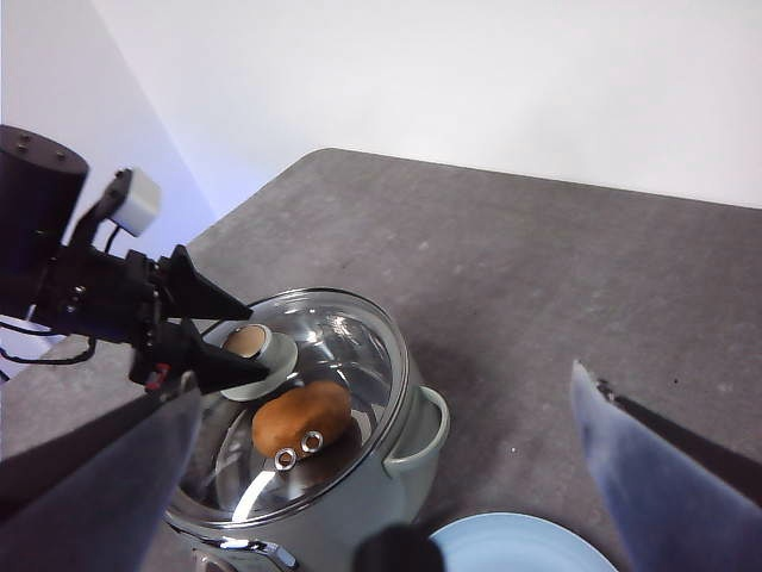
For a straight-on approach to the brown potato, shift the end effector 78 mm to the left and 209 mm down.
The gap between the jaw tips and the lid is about 401 mm.
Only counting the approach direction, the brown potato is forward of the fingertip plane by 282 mm.
